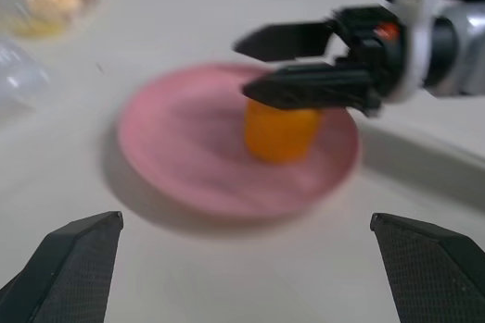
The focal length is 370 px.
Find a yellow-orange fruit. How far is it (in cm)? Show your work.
Location: (280, 133)
Opposite edges: (244, 128), (312, 139)
Size in the image = √((312 − 244)² + (139 − 128)²) = 69 px
Physical size ≈ 5.5 cm
Distance = focal length × physical size ÷ size in the image = 370 × 5.5 ÷ 69 = 29.5 cm
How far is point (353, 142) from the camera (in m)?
0.298
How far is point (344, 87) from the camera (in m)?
0.214
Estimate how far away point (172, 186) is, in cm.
27.5
